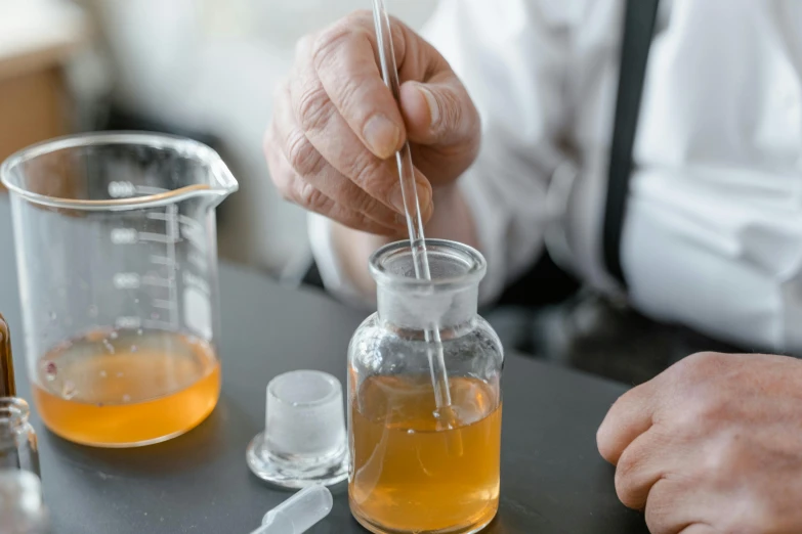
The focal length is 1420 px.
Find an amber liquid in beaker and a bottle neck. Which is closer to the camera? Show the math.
Amber liquid in beaker: at (126, 388), depth ≈ 63.2 cm
Bottle neck: at (427, 307), depth ≈ 56.2 cm
Comparison: 56.2 < 63.2
Closer to the camera: bottle neck
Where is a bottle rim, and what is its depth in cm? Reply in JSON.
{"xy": [434, 256], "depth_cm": 58.6}
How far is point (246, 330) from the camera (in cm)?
74.4
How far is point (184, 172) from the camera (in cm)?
68.9
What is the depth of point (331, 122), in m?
0.619
